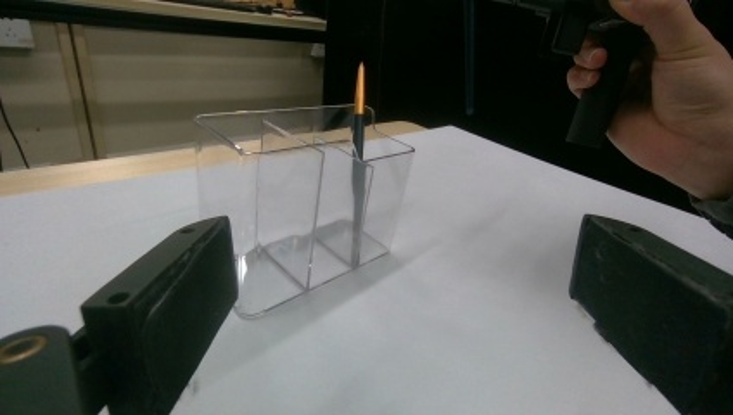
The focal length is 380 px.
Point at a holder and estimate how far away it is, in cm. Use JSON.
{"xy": [308, 201], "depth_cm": 19.9}
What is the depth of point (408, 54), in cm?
127.5
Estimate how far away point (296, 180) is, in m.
0.186
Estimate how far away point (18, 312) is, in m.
0.192
